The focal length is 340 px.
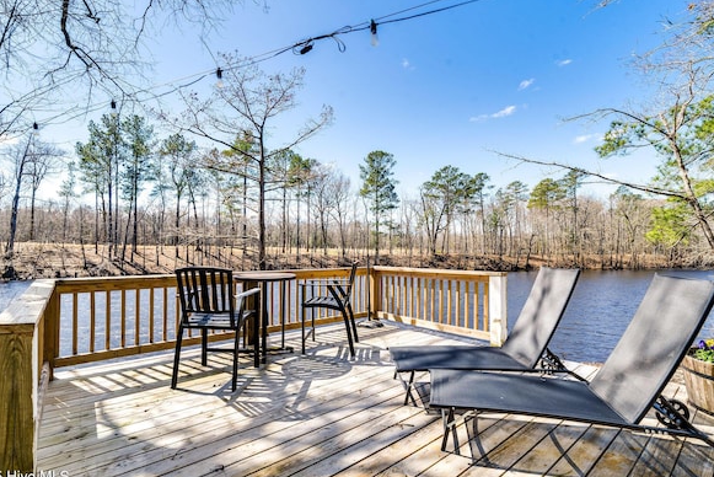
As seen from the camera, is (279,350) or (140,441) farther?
(279,350)

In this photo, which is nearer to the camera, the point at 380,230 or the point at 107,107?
the point at 107,107

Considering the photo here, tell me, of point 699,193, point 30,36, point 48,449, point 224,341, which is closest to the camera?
point 48,449

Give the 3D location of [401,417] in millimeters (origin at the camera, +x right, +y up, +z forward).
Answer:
(305, -1240, 2361)

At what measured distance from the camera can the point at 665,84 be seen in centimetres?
521

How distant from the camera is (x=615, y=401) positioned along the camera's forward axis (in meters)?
1.94

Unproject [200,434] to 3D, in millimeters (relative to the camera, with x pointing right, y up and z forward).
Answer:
(-977, -1224, 2100)

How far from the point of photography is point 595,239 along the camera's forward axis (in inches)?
1259

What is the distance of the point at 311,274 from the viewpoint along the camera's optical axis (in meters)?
4.92

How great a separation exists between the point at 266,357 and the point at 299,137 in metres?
4.89

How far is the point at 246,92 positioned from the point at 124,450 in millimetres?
6368

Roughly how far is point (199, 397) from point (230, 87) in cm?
588

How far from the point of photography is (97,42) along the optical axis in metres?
3.14

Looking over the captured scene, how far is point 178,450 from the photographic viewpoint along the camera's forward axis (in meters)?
1.92

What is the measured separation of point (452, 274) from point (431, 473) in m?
2.94

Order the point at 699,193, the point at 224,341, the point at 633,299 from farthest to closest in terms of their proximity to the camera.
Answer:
the point at 633,299 > the point at 699,193 > the point at 224,341

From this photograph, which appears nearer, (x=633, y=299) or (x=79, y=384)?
(x=79, y=384)

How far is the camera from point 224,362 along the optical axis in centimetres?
353

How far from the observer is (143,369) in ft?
10.7

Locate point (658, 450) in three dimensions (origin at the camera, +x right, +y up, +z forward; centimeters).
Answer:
(173, -122, 199)

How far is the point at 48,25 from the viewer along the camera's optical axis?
9.09ft

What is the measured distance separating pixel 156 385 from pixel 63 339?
8.92 metres

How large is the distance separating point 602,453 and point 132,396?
3.27 meters
